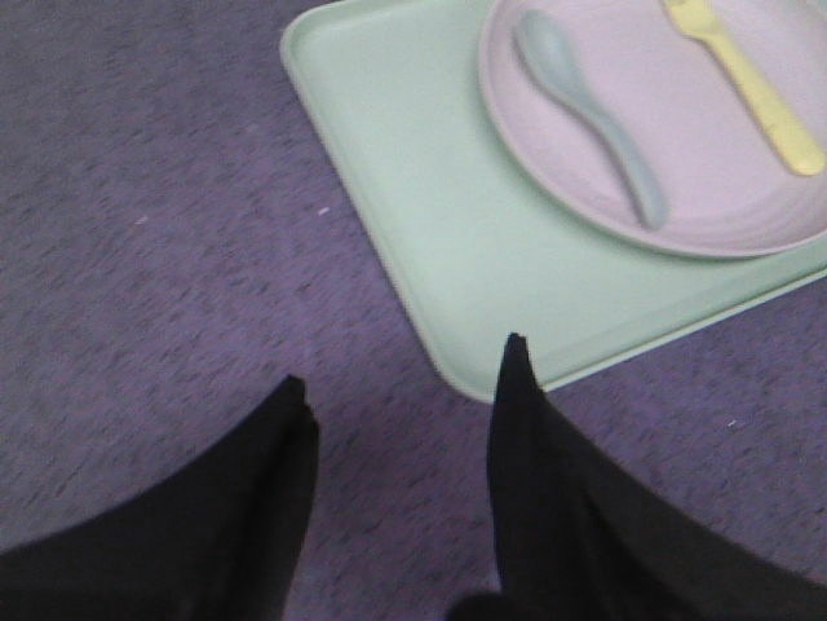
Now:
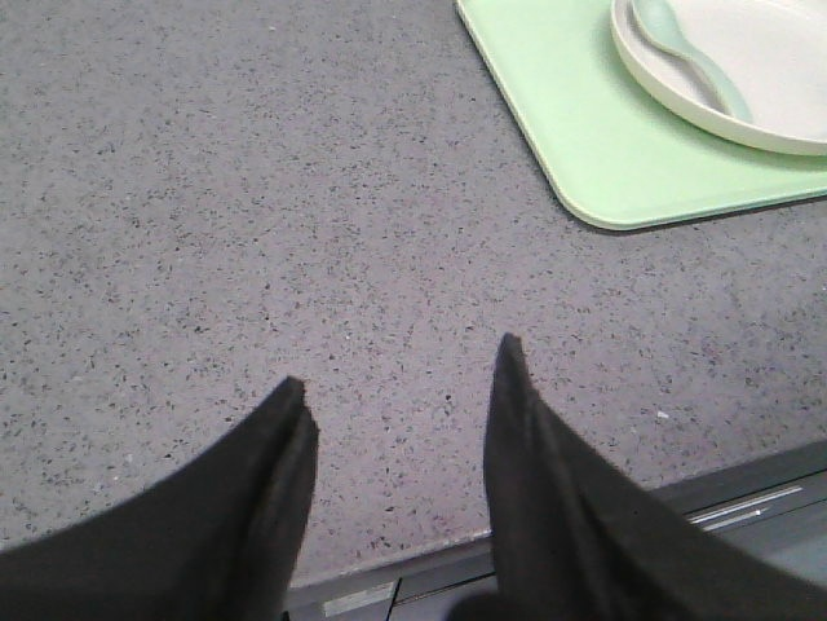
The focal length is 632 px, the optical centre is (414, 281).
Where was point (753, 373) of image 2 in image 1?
hidden
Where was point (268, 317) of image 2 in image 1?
out of view
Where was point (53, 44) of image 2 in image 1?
out of view
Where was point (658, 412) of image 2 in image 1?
out of view
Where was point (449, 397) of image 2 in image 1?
out of view
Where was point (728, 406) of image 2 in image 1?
out of view
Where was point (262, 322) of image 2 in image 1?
out of view
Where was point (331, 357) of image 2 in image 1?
out of view
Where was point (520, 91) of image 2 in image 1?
[380, 187]
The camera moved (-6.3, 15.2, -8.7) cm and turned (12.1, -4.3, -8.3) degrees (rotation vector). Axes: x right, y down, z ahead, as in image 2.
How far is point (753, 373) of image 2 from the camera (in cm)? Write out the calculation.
Same point in image 1: hidden, so can't triangulate
Depth by eye ~ 32.2 cm
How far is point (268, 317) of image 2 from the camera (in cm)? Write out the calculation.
Same point in image 1: out of view, so can't triangulate
Depth by eye ~ 31.9 cm
